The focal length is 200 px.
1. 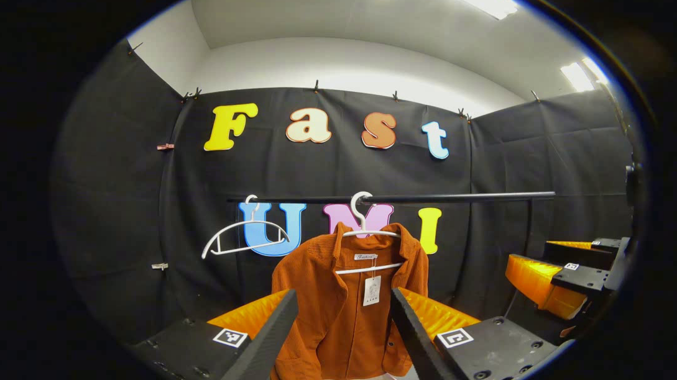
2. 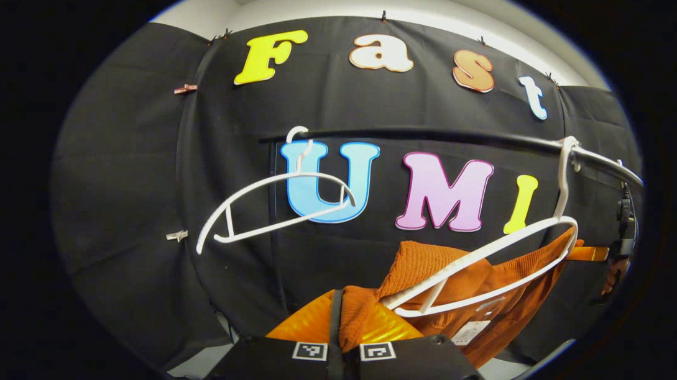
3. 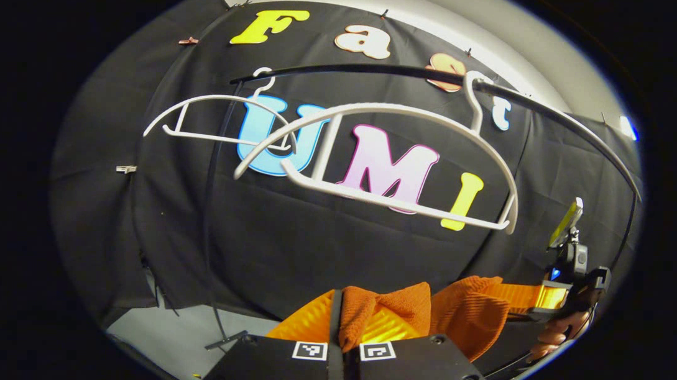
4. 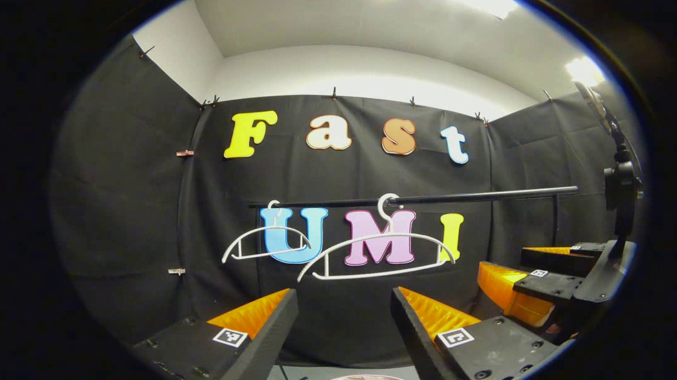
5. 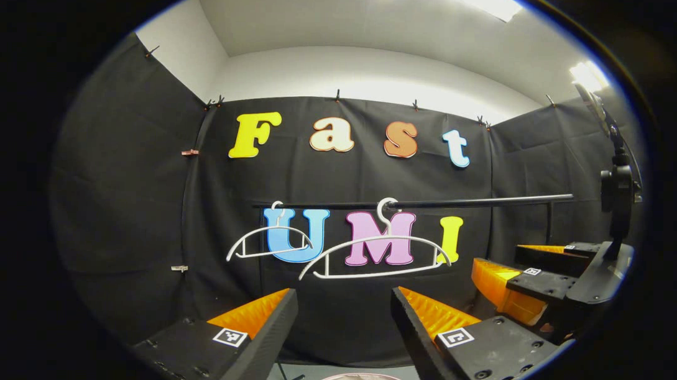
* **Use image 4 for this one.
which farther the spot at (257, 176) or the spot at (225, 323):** the spot at (257, 176)
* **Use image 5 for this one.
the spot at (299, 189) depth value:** 98.7 cm
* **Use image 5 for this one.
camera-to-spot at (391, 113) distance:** 110.3 cm
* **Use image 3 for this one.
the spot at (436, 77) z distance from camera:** 17.4 cm
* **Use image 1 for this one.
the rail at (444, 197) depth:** 33.0 cm
